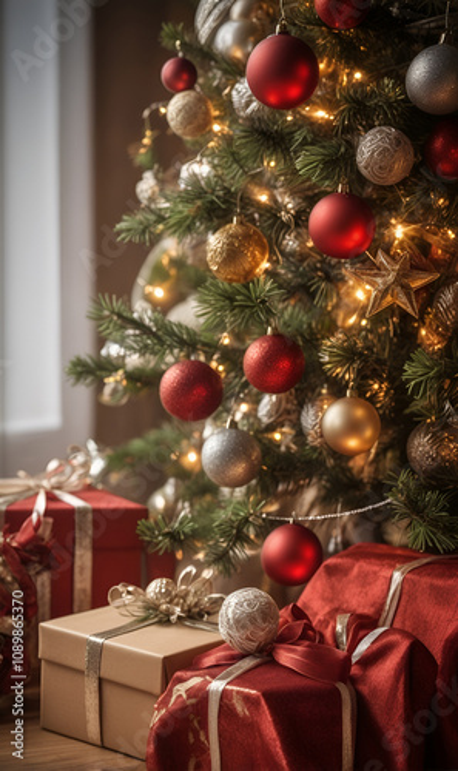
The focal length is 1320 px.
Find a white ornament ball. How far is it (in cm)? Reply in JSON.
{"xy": [249, 620], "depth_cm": 131.5}
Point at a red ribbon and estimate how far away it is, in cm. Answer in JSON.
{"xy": [292, 651], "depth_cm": 131.1}
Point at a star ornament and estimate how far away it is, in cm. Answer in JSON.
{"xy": [392, 282], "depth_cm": 142.6}
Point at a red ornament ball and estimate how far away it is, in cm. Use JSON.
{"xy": [282, 71], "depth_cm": 139.9}
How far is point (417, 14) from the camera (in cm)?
148.8
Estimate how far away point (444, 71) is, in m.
1.37
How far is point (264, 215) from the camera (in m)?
1.58
